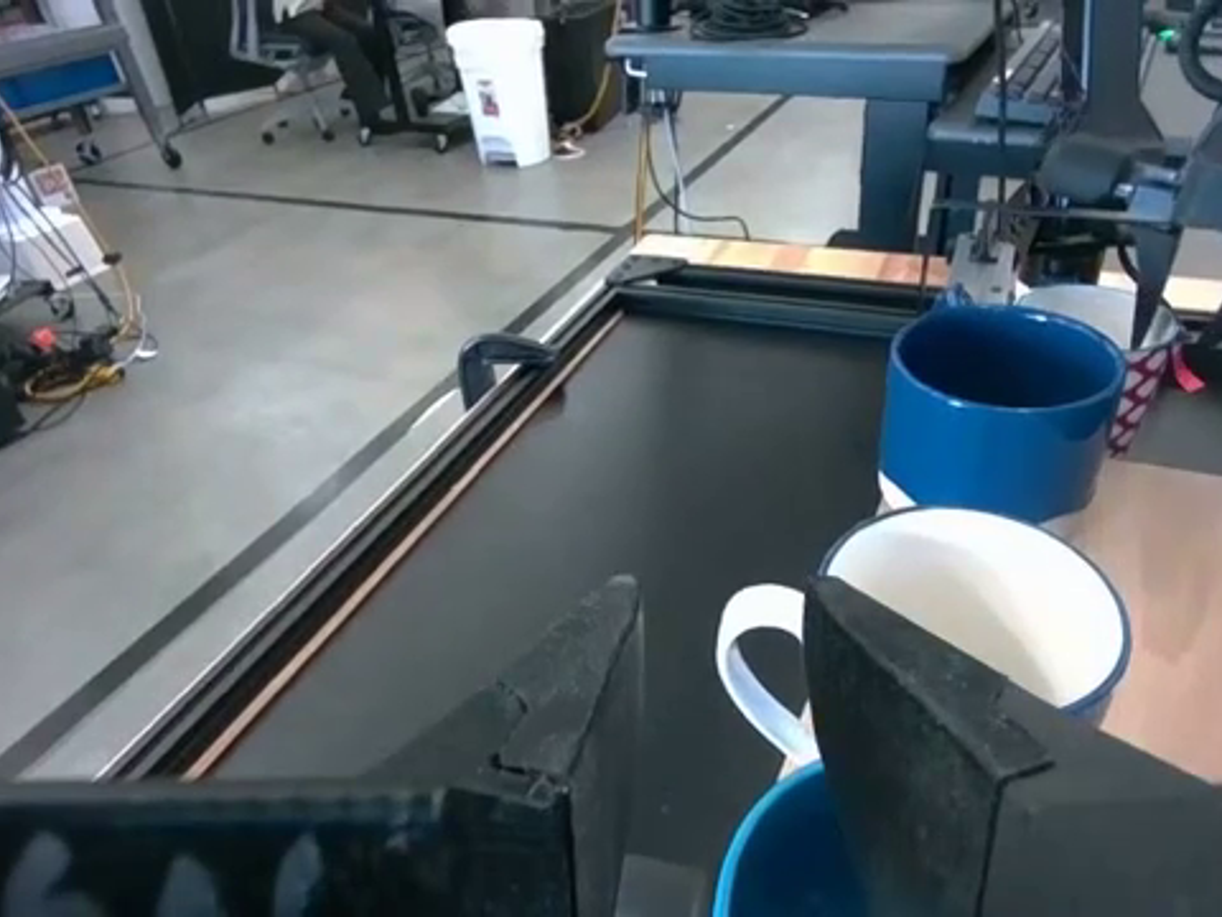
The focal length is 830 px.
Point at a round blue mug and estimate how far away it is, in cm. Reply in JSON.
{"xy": [1006, 370], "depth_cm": 43.0}
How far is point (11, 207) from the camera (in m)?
2.92
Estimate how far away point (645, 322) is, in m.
0.72
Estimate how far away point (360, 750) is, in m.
0.39
